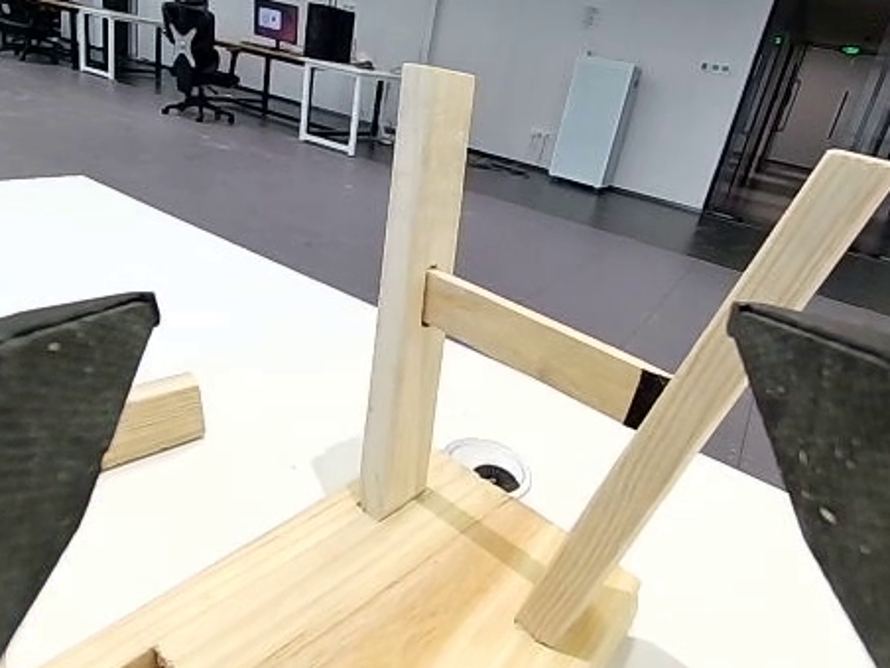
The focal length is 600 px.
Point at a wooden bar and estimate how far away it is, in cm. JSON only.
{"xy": [619, 385], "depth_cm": 23.4}
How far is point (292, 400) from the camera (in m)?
0.41
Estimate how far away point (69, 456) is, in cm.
7.3
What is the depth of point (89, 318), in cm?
7.6
